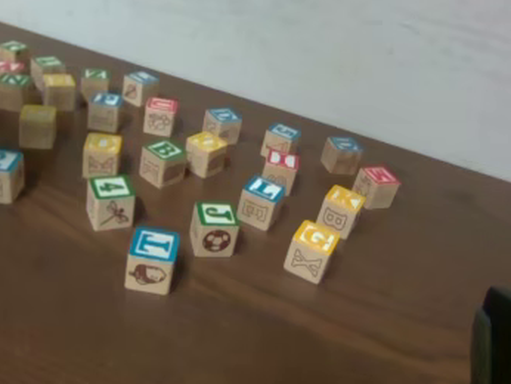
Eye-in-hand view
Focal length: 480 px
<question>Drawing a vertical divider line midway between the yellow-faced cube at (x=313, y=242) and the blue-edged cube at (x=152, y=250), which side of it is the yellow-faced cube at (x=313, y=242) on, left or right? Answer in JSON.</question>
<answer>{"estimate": "right"}</answer>
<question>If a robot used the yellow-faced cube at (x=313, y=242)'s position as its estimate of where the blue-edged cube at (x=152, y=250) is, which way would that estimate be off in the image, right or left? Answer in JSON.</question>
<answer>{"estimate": "right"}</answer>
